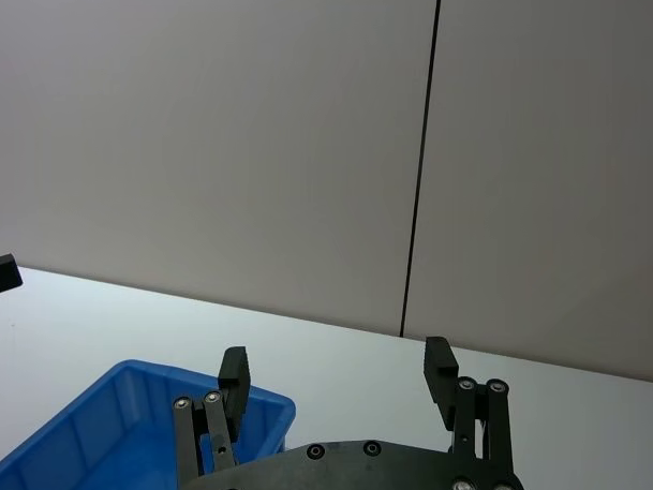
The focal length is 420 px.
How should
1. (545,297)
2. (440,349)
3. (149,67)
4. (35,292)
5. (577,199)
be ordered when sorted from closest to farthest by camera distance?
(440,349) < (577,199) < (545,297) < (149,67) < (35,292)

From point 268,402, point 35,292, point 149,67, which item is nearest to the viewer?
point 268,402

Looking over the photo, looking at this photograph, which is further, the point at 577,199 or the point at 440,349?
the point at 577,199

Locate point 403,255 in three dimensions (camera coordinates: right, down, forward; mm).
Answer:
(96, 14, 530)

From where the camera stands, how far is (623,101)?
403 millimetres

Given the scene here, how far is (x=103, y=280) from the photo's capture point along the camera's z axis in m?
0.694

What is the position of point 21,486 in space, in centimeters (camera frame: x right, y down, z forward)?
(-22.1, 17.5, 30.1)

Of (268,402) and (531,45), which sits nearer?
(268,402)

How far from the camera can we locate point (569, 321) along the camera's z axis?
1.630 ft

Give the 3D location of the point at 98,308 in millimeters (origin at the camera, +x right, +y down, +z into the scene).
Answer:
(-333, 93, 610)

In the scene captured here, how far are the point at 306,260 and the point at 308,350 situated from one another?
120 mm

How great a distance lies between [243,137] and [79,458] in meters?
0.380

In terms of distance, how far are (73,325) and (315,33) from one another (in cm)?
49.1

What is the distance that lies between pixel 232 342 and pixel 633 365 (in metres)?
0.486

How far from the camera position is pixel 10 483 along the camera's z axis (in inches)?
11.52

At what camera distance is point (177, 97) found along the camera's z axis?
542 millimetres

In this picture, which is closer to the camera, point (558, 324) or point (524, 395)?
point (524, 395)

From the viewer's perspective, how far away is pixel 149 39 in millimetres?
524

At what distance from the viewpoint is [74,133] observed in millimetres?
607

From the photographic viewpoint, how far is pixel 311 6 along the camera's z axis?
0.456 meters

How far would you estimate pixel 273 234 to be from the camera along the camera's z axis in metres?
0.574

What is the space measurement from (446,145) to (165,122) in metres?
0.363

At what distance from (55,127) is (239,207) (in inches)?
12.11
